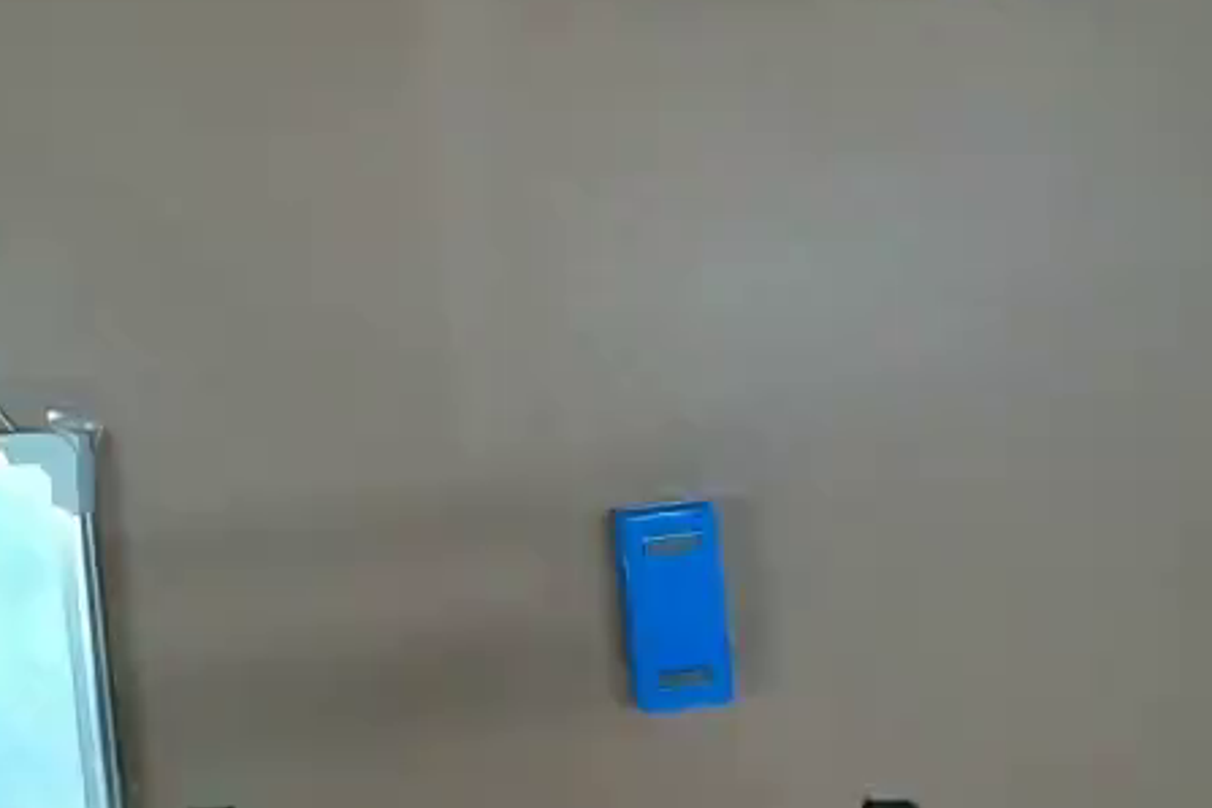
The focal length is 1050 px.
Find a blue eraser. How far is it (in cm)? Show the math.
Location: (665, 543)
Opposite edges: (663, 506), (685, 708)
Size in pixels = sqrt((685 - 663)^2 + (708 - 506)^2) = 203 px
Actual size: about 10.8 cm
Depth = focal length * actual size / size in pixels = 1050 * 10.8 / 203 = 55.9 cm
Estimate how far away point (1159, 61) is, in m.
0.566
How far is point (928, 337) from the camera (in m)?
0.575
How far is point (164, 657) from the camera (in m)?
0.589
